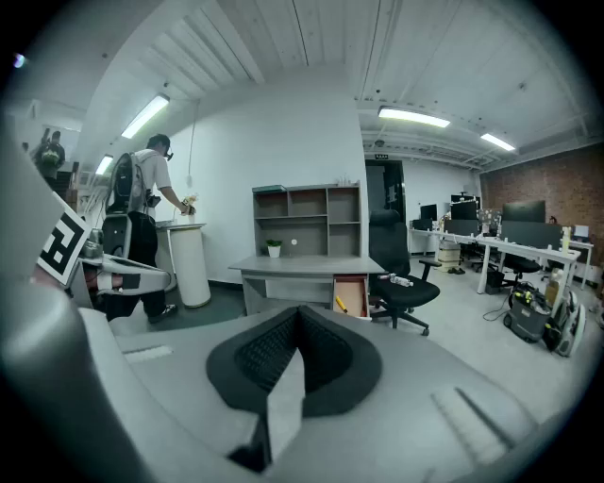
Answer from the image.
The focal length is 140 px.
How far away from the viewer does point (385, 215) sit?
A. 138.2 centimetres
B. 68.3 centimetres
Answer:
A
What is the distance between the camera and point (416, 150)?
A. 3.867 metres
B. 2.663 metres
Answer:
B
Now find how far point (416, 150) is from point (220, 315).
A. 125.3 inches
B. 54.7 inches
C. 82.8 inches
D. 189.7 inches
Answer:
D
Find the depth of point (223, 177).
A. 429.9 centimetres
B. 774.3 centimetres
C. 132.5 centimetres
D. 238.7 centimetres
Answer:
C
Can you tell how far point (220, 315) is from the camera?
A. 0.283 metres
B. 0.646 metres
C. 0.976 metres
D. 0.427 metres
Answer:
C
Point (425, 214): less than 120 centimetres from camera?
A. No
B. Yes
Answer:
A
